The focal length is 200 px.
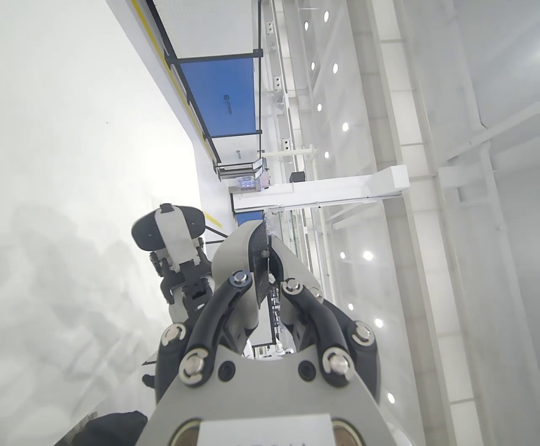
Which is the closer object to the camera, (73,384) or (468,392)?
(73,384)

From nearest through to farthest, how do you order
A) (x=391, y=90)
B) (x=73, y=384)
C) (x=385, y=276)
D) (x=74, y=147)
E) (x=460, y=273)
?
(x=73, y=384) → (x=74, y=147) → (x=460, y=273) → (x=391, y=90) → (x=385, y=276)

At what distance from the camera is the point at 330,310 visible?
0.081m

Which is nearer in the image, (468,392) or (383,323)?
(468,392)

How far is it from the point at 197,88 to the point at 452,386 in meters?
4.935

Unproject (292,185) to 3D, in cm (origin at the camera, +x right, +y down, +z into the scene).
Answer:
(52.6, -99.0, 374.4)

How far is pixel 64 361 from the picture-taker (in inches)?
6.95

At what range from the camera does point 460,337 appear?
7.967 ft

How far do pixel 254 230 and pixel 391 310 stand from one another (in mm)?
4212

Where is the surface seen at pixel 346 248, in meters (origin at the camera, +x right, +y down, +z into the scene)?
(1.941, 0.291, 4.636)

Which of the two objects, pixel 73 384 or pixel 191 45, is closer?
pixel 73 384

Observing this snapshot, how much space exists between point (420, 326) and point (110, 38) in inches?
163.15

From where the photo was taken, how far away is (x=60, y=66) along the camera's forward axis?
0.202 m

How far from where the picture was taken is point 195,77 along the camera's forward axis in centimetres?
215.2

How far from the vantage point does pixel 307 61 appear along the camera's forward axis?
4.565m

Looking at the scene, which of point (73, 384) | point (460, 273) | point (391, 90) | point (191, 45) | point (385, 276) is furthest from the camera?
point (385, 276)

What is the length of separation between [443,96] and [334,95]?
2.168 meters

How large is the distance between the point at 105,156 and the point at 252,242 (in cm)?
29.9

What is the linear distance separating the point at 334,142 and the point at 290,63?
93.82 inches

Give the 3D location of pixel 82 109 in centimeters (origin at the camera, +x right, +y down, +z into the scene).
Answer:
(-23.4, -16.1, 23.5)

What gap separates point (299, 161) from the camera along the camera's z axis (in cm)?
495.2

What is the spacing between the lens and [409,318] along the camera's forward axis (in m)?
3.123

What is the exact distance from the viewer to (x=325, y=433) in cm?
4.6
